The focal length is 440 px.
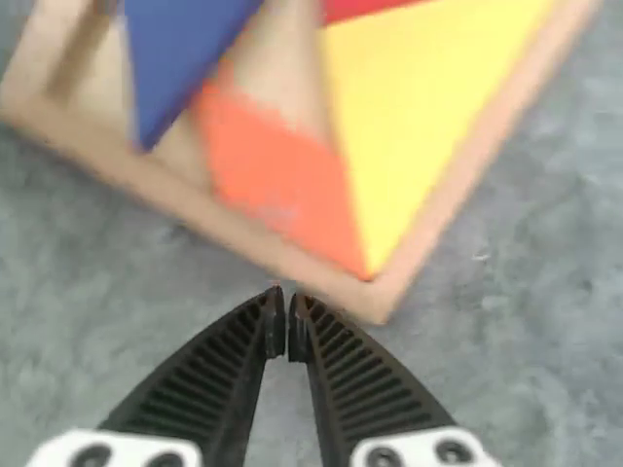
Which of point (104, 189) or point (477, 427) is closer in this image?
point (104, 189)

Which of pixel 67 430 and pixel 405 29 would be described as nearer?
pixel 405 29

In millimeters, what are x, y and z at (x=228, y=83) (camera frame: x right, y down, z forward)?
(-25, -40, 117)

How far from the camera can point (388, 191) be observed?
0.410ft

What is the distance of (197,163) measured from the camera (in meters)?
0.123

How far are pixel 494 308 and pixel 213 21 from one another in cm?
11.6

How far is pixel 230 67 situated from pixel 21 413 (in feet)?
0.403

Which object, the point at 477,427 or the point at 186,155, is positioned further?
the point at 477,427

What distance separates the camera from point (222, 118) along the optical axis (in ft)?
0.390

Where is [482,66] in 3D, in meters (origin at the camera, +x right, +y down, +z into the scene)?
(0.044, -0.046, 0.120)

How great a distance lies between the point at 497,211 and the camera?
13.5cm

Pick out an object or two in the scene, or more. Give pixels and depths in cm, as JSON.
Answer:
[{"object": "dark blue wooden triangle", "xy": [174, 49], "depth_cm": 10.6}, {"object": "yellow wooden triangle", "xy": [418, 118], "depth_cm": 12.2}, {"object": "square wooden tray", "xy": [147, 161], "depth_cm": 12.0}]

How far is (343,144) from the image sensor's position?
0.122 metres

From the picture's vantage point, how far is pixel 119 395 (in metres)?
0.137

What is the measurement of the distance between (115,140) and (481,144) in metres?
0.101

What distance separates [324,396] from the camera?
0.298 feet

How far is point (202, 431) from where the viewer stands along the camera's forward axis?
3.16 inches

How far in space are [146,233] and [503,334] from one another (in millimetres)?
116
